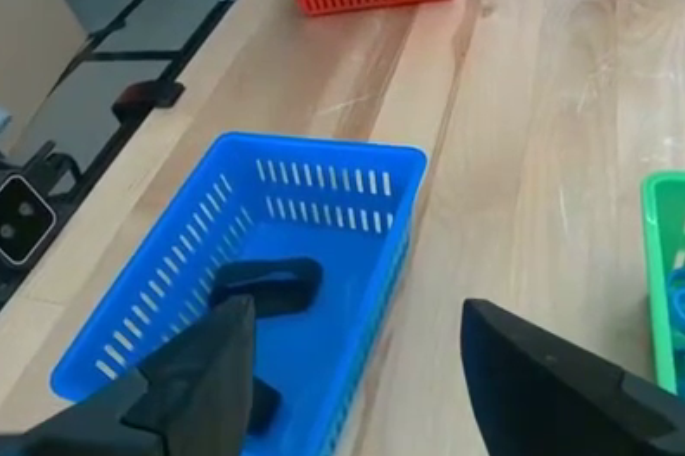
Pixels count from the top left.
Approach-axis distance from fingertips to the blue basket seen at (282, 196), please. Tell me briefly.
195mm along the approach axis.
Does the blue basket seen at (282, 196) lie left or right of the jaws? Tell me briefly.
Should be left.
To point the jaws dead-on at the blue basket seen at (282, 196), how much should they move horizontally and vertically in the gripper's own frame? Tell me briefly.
Move 25mm to the left and 39mm down.
